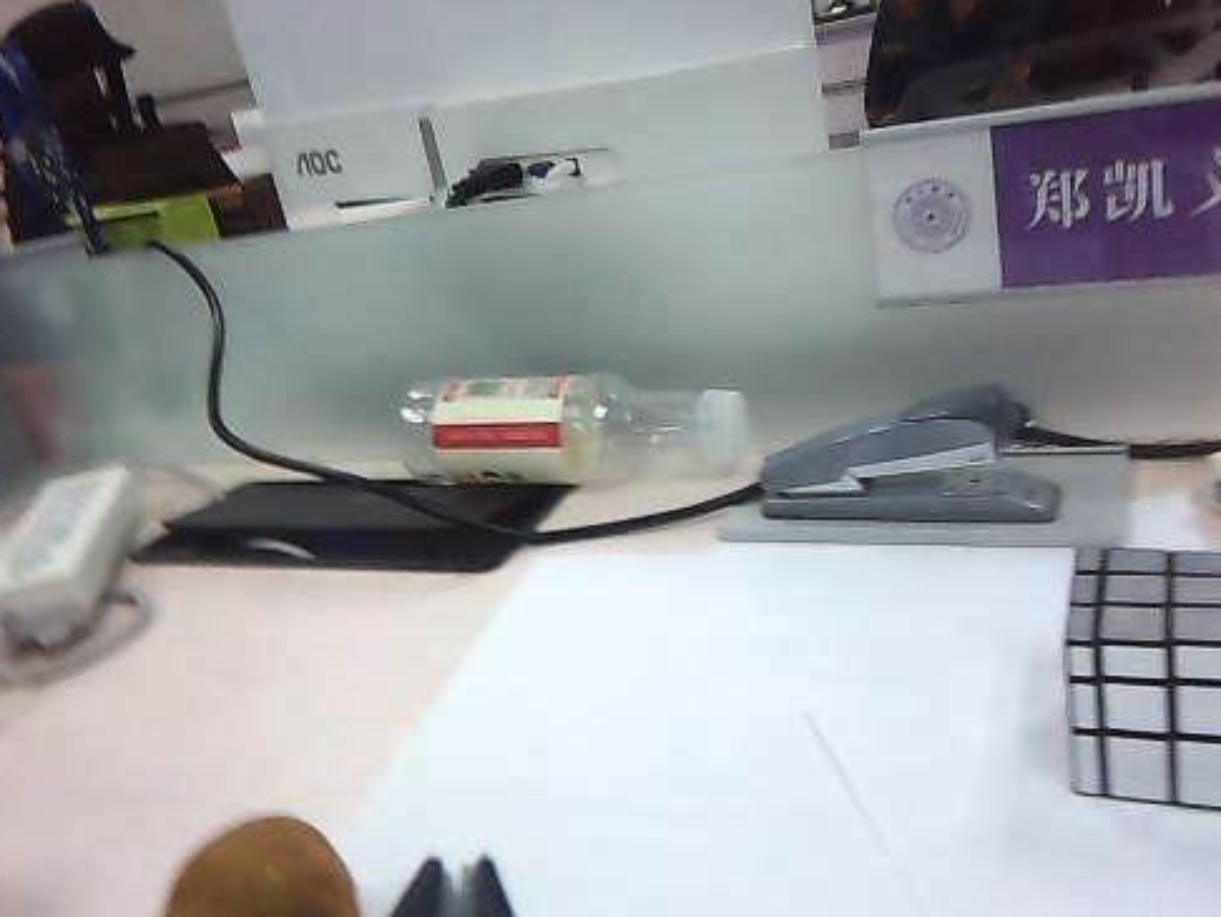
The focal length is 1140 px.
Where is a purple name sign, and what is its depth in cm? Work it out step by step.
Position in the image: (1169, 189)
Edges: (1139, 110), (1152, 278)
Size in pixels = √((1152 - 1139)² + (278 - 110)²) = 169 px
Real size ≈ 7.8 cm
Distance = focal length × real size / size in pixels = 1140 × 7.8 / 169 = 52.6 cm
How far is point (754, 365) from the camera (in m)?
0.65
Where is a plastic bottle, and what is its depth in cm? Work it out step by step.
Position in the image: (594, 428)
Edges: (403, 429), (747, 429)
Size in pixels = 747 - 403 = 344 px
Real size ≈ 20.6 cm
Distance = focal length × real size / size in pixels = 1140 × 20.6 / 344 = 68.3 cm
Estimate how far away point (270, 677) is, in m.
0.54
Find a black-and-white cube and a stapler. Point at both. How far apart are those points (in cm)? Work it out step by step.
Black-and-white cube: pixel (1177, 634), depth ≈ 33.2 cm
Stapler: pixel (925, 461), depth ≈ 53.2 cm
Difference in the image plane ≈ 4.6 cm
Depth difference = 53.2 - 33.2 = 20.0 cm
Straight-line distance = √(difference in the image plane² + depth difference²) = √(4.6² + 20.0²) = 20.5 cm
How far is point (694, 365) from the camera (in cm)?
66.2
